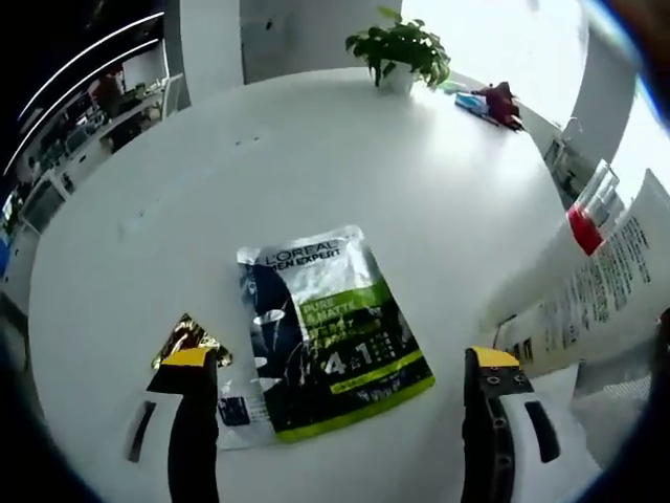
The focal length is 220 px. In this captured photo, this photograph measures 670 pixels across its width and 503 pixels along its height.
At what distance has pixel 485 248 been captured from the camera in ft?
0.707

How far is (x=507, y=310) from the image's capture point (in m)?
0.170

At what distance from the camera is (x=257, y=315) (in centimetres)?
15.8

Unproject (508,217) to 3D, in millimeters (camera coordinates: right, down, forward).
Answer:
(249, -50, 256)

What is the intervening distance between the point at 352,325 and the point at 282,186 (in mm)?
183

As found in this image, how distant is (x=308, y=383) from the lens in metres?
0.133

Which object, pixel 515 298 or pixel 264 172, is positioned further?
pixel 264 172

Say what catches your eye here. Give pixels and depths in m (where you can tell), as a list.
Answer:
- small sachet [236, 412]: 0.113 m
- potted plant [402, 48]
- crumpled gold packet [188, 337]: 0.142 m
- tube [619, 299]
- pump bottle [571, 246]

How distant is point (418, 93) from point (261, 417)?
39.40 inches

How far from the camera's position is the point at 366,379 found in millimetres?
136

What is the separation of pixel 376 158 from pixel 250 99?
0.516 metres

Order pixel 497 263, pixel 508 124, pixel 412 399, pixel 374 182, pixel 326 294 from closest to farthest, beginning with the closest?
pixel 412 399 → pixel 326 294 → pixel 497 263 → pixel 374 182 → pixel 508 124

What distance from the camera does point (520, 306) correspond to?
17.3 cm

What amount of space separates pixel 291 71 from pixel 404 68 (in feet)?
7.971

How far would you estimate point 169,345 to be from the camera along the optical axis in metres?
0.134

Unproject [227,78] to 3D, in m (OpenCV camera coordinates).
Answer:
(-1.285, -1.984, 1.712)

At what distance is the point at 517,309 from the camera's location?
6.71 inches

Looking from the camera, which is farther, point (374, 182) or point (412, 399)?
point (374, 182)
